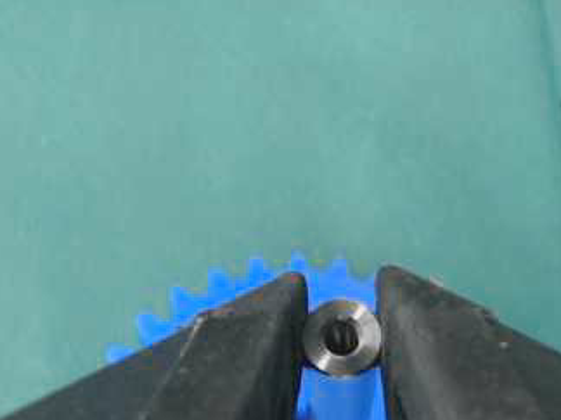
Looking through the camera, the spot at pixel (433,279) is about 9.0 in away.
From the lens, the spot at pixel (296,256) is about 9.2 in away.
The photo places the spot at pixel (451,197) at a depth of 9.4 in.
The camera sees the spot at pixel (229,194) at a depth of 9.5 in.
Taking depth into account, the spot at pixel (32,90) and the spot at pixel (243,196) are 2.1 in apart.
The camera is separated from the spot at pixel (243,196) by 9.5 in.
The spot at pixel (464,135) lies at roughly 9.7 in from the camera.
